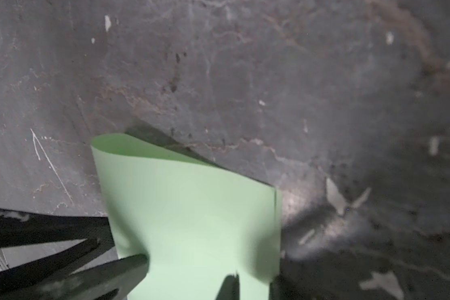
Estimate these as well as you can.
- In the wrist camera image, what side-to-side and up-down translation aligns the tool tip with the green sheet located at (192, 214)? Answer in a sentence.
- The gripper is lined up with the green sheet once it moves 1 inch left and 0 inches up.
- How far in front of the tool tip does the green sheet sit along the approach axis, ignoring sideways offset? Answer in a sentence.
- The fingertips would draw even with the green sheet after a forward move of 1 inch.
